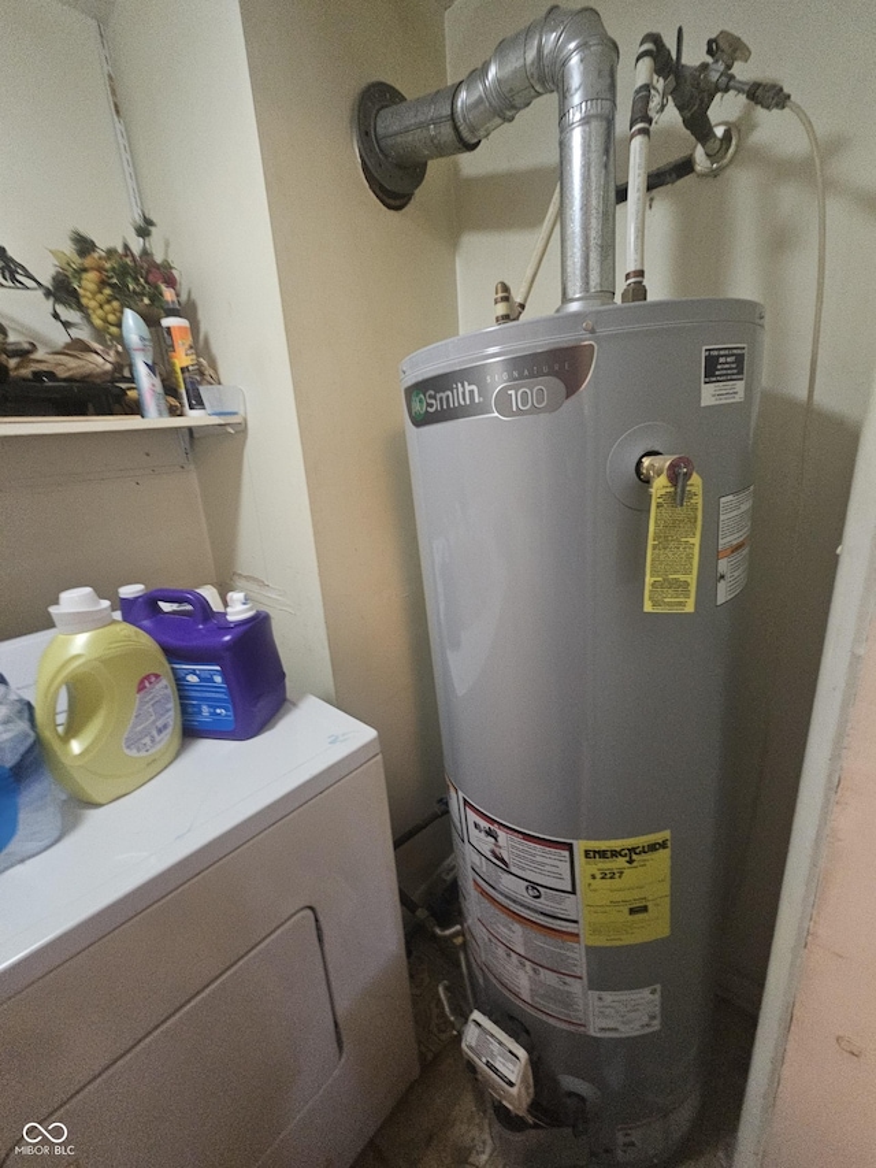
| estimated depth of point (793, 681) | 1.096 m. |
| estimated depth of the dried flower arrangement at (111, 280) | 1.042 m. |
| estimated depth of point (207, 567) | 1.398 m. |
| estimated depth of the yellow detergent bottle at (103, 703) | 0.832 m. |
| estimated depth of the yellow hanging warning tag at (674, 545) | 0.704 m. |
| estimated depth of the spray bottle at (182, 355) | 1.067 m. |
